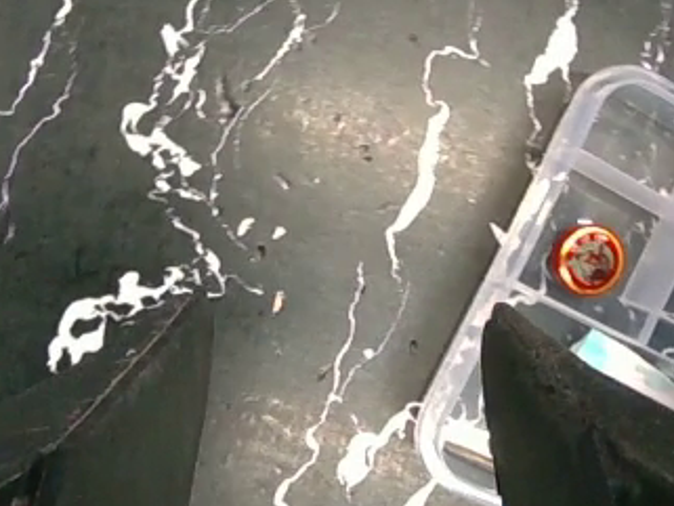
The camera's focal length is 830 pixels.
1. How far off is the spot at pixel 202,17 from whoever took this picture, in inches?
Around 10.8 in
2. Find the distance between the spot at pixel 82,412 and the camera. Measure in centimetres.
Around 9.3 cm
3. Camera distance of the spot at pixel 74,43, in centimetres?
Around 27.1 cm
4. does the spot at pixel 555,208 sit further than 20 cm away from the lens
Yep
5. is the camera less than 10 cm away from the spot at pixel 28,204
Nope
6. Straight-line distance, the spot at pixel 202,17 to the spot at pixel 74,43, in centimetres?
Around 4.3 cm
